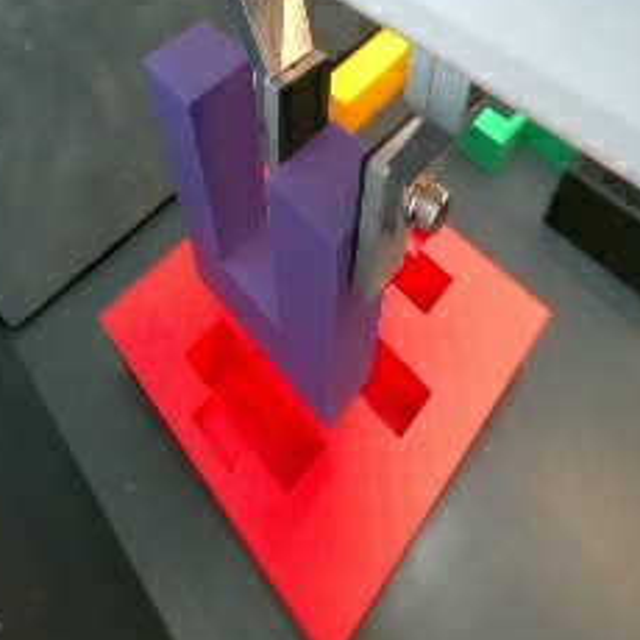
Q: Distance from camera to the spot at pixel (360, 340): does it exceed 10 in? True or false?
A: False.
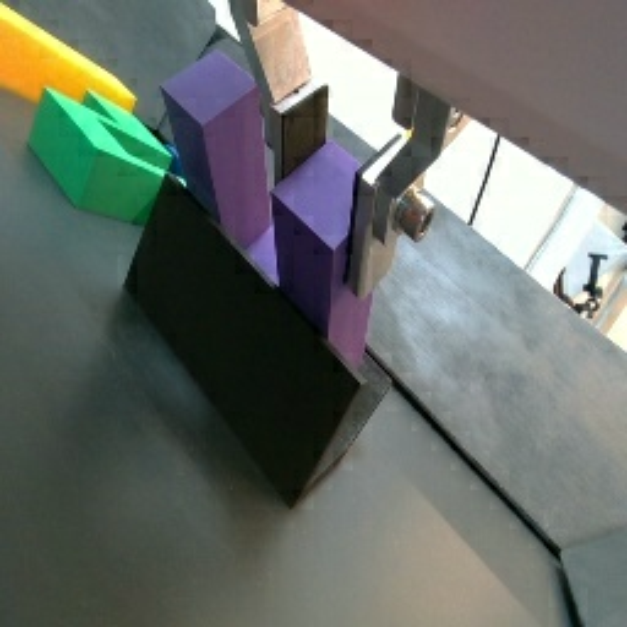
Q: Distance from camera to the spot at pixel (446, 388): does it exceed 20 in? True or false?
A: False.
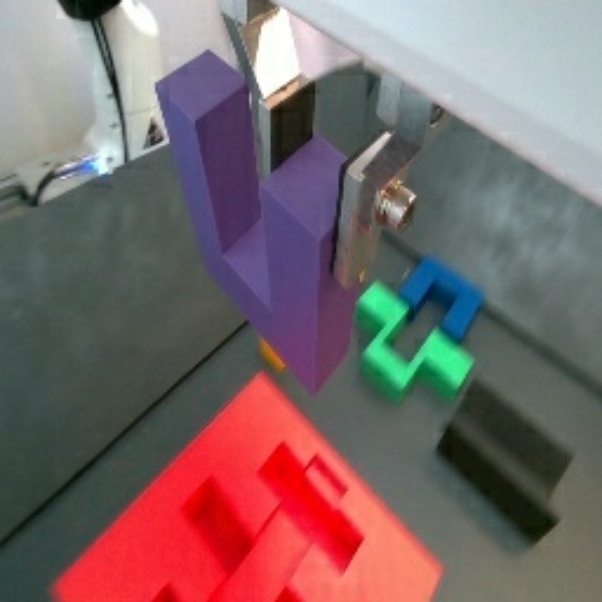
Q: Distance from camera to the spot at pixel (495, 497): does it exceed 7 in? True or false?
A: True.
